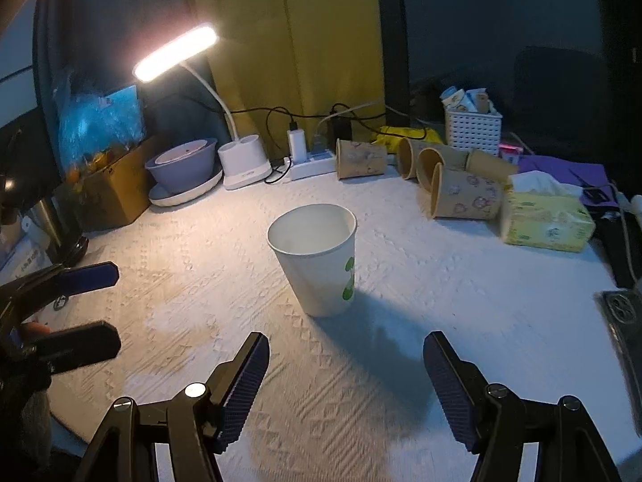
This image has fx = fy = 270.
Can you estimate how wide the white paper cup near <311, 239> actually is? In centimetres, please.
about 5.7 centimetres
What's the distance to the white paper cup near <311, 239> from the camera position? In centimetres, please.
about 24.3 centimetres
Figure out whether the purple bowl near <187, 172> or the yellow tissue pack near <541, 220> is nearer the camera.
the yellow tissue pack
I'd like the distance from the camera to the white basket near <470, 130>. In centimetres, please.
about 40.9 centimetres
